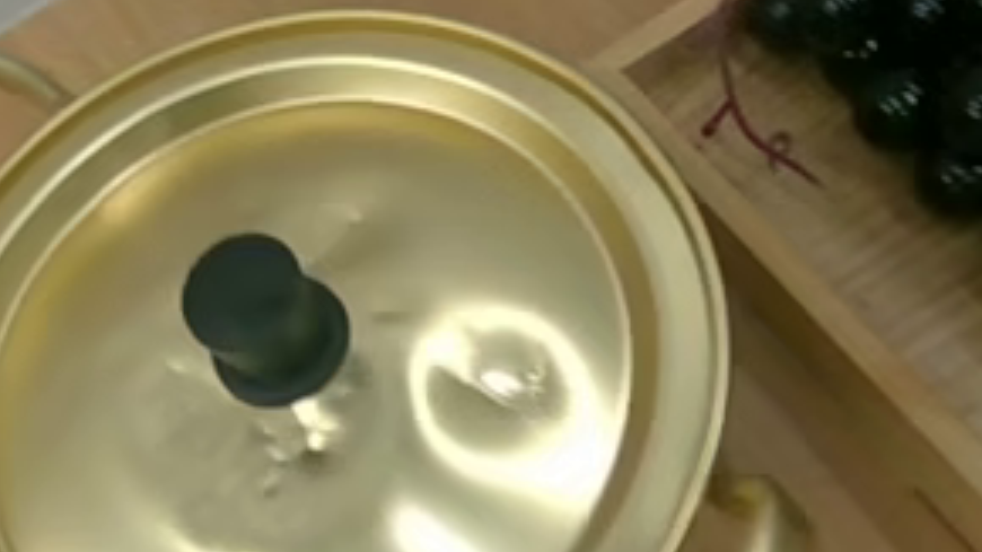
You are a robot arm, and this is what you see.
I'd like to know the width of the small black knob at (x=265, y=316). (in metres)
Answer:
About 0.03 m across.
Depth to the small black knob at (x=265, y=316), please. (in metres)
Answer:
Roughly 0.23 m from the viewpoint.
